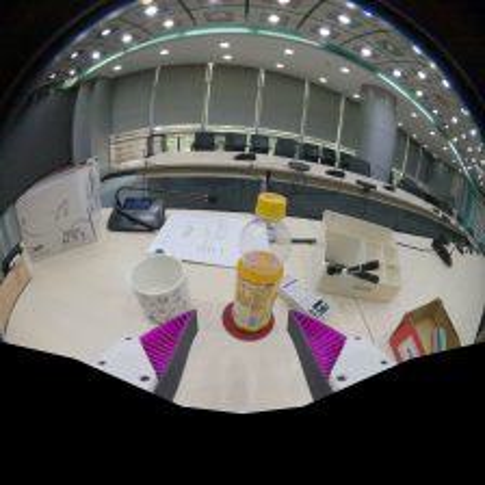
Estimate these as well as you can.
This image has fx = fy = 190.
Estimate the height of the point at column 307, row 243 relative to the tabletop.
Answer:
About 0 millimeters.
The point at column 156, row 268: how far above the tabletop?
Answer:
About 57 millimeters.
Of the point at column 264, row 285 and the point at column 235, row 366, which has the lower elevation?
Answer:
The point at column 235, row 366.
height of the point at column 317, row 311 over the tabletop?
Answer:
About 25 millimeters.
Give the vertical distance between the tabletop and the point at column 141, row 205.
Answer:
About 55 millimeters.
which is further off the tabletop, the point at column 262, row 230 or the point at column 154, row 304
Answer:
The point at column 262, row 230.
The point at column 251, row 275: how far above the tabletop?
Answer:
About 127 millimeters.
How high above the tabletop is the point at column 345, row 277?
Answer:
About 52 millimeters.
